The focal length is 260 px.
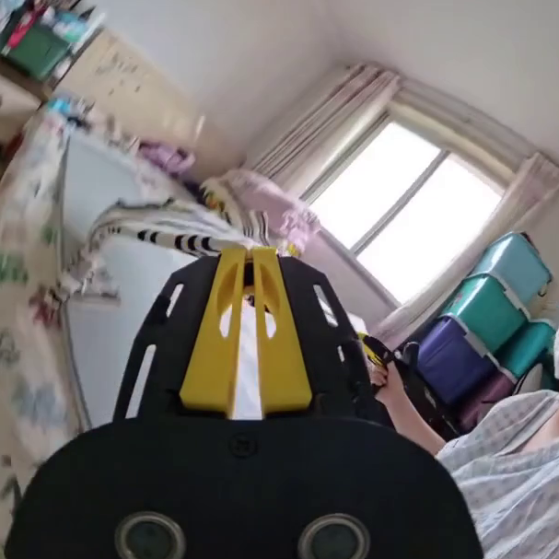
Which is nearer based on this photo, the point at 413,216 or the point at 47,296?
the point at 47,296

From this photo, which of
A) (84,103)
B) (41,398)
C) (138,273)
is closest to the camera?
(41,398)

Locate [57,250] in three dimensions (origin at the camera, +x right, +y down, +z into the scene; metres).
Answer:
(-0.537, -0.054, 0.478)

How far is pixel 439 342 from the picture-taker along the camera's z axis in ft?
4.230

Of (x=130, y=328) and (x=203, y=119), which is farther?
(x=203, y=119)

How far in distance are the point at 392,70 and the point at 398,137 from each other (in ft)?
2.618

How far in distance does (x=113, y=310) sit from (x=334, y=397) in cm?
60.8

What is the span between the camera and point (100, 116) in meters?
1.262

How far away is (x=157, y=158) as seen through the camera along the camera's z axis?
180.6cm

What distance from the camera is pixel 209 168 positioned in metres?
2.485

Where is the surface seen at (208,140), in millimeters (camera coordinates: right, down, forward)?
(-710, -1414, 2318)

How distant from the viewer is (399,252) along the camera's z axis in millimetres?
2181

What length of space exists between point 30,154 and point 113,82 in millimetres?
1310

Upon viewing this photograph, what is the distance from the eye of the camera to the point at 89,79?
46.04 inches

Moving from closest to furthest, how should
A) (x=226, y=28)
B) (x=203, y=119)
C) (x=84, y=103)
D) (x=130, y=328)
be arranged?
(x=130, y=328)
(x=84, y=103)
(x=226, y=28)
(x=203, y=119)

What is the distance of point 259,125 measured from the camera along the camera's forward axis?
8.680 feet

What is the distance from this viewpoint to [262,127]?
269.8cm

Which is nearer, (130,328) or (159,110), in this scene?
(130,328)

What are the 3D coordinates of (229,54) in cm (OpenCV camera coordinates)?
(-41.4, -207.3, 178.1)

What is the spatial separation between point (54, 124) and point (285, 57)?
7.869 ft

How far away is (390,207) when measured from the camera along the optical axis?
2.289 metres

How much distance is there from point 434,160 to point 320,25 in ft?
6.382

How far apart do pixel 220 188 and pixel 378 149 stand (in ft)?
5.725
